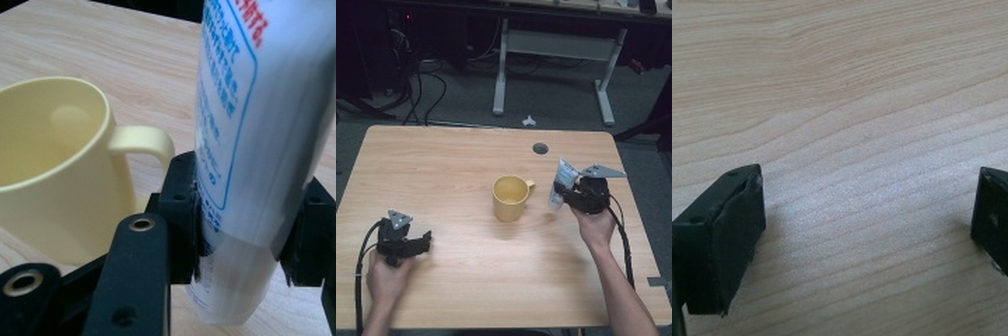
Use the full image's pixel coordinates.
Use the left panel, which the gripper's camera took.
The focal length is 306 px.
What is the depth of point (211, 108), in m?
0.061
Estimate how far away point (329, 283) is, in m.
0.077
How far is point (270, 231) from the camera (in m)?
0.072
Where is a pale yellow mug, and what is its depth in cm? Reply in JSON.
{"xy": [32, 168], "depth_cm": 20.5}
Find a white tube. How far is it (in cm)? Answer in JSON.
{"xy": [256, 119], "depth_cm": 5.3}
